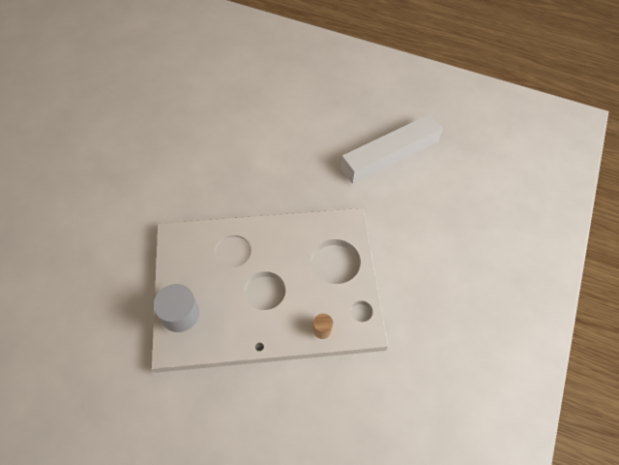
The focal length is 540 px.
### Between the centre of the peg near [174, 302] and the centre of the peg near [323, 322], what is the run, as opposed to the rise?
12.5 cm

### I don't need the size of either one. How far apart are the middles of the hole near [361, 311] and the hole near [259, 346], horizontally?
9.4 cm

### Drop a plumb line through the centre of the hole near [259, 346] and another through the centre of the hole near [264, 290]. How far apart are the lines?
5.2 cm

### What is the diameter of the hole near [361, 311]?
2.0 cm

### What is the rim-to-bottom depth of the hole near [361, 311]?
0.8 cm

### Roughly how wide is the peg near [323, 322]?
1.6 cm

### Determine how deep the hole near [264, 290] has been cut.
1.1 cm

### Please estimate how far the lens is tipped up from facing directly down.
30 deg

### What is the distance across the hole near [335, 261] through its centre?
4.6 cm

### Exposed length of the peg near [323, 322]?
1.8 cm

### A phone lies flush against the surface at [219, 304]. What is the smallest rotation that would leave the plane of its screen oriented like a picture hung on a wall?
90 deg

